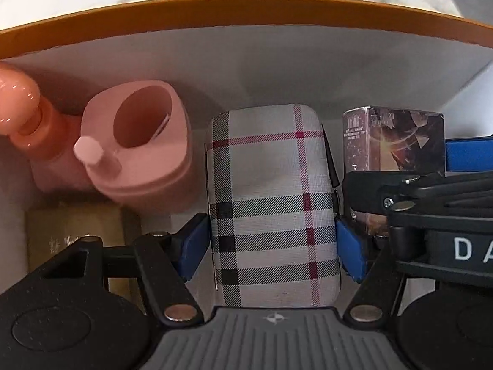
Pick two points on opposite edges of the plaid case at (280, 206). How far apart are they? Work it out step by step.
True span ≈ 5.6 cm
Edge pixels: (209, 209), (335, 204)
Span in pixels = √((335 - 209)² + (209 - 204)²) = 126 px
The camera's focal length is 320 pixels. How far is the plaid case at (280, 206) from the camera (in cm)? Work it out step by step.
Depth = focal length · true span / span in pixels = 320 · 5.6 / 126 = 14.2 cm
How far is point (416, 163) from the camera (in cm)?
14.5
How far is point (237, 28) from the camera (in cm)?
12.0
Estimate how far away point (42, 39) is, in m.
0.094
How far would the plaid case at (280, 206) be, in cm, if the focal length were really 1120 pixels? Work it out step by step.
Depth = focal length · true span / span in pixels = 1120 · 5.6 / 126 = 49.8 cm
